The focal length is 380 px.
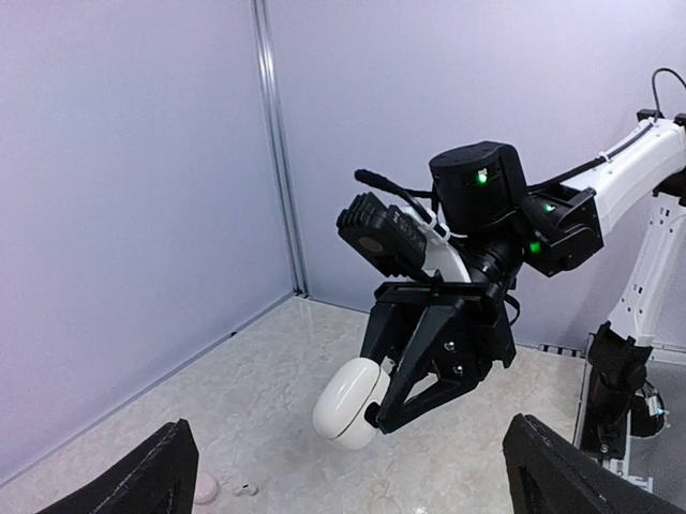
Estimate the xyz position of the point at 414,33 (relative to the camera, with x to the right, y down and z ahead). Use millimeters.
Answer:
(134, -427, 628)

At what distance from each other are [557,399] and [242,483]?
1.621ft

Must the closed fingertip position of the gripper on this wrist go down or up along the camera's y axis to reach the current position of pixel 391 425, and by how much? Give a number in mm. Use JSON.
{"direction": "down", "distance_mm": 46}

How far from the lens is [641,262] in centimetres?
38.3

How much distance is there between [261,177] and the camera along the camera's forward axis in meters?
0.888

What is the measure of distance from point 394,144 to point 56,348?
2.485 ft

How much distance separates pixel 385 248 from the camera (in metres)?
0.217

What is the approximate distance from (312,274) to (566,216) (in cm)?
80.0

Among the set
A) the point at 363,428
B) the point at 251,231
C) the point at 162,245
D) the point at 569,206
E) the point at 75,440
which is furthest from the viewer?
the point at 251,231

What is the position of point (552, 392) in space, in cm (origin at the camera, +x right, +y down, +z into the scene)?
(34.0, 22.0, 52.8)

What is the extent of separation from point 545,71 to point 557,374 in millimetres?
521

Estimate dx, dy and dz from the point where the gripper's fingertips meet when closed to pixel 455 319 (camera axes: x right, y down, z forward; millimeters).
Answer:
(65, -14, 123)

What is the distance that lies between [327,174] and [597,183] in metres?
0.661

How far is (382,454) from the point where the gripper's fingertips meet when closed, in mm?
450

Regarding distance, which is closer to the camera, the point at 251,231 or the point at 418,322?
the point at 418,322

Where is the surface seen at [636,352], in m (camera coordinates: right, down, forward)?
(0.379, 0.124, 0.379)

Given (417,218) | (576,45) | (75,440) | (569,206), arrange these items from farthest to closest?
(75,440) → (576,45) → (569,206) → (417,218)

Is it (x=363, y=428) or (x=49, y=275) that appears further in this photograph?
(x=49, y=275)

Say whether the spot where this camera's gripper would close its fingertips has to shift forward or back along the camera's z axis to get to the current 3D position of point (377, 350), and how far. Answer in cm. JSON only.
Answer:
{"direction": "forward", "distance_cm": 14.4}

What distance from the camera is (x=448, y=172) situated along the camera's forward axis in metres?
0.273

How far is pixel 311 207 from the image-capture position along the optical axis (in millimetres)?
933

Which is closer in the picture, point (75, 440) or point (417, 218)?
point (417, 218)

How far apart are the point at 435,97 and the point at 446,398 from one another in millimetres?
593

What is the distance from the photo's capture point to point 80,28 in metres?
0.464

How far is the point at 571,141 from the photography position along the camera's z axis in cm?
54.5

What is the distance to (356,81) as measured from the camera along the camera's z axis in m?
0.736

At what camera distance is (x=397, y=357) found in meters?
0.247
